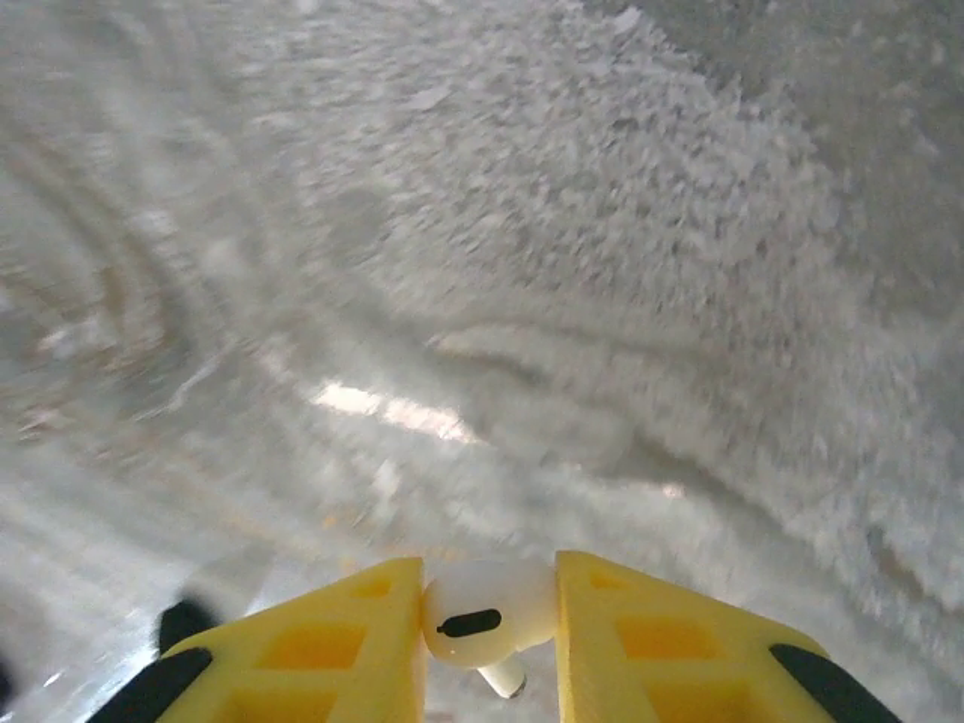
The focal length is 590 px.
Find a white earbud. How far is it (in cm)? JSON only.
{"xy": [487, 610], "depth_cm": 8.4}
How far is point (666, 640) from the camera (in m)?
0.072
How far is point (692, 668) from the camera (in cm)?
5.9
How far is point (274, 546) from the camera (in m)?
0.136
